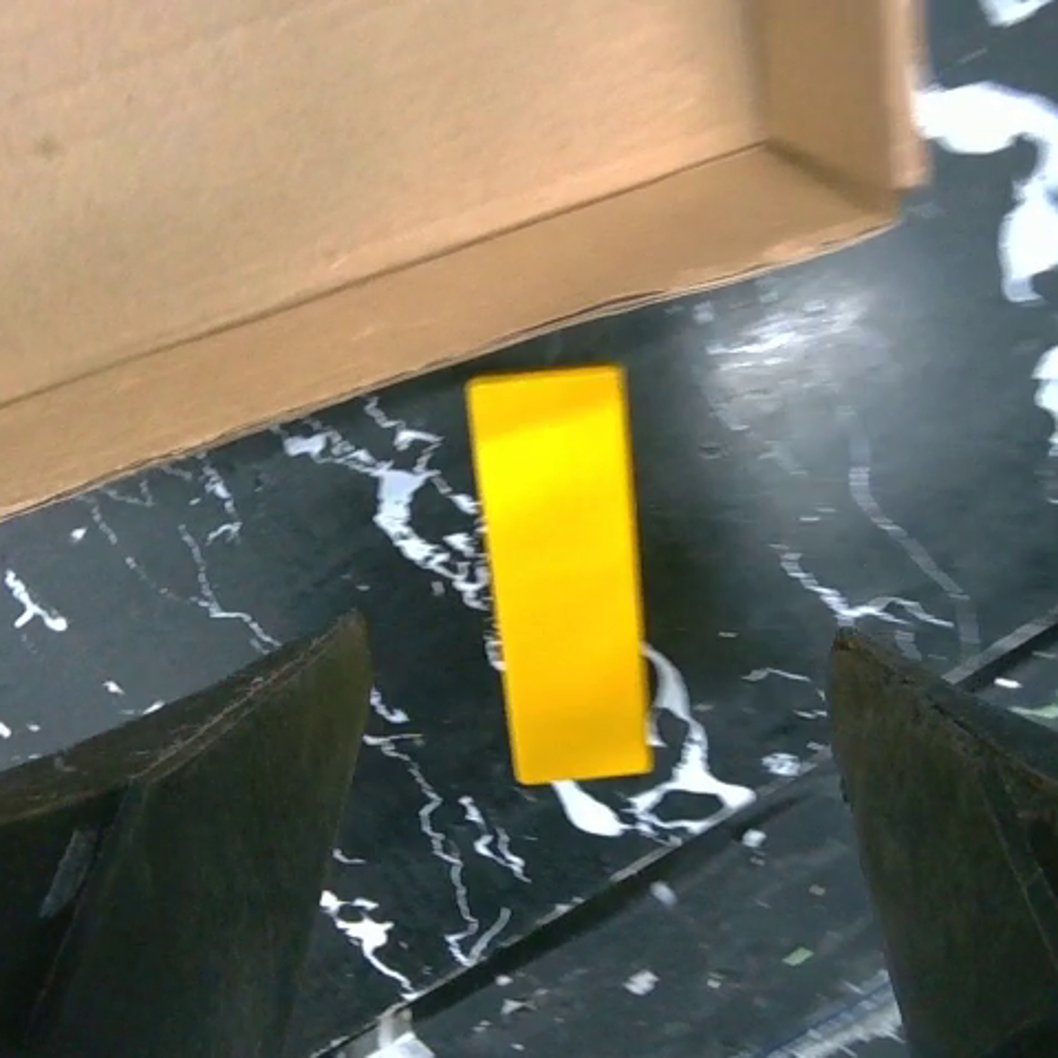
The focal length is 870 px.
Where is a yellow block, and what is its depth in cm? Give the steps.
Location: (554, 463)
Edges: (492, 582), (637, 568)
Apparent size = √((637 − 492)² + (582 − 568)²) = 146 px
Real size ≈ 2.9 cm
Distance = focal length × real size / apparent size = 870 × 2.9 / 146 = 17.3 cm
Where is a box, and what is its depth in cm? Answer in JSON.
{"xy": [210, 219], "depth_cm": 15.9}
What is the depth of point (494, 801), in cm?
20.3
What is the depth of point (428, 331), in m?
0.137
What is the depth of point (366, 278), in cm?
16.4
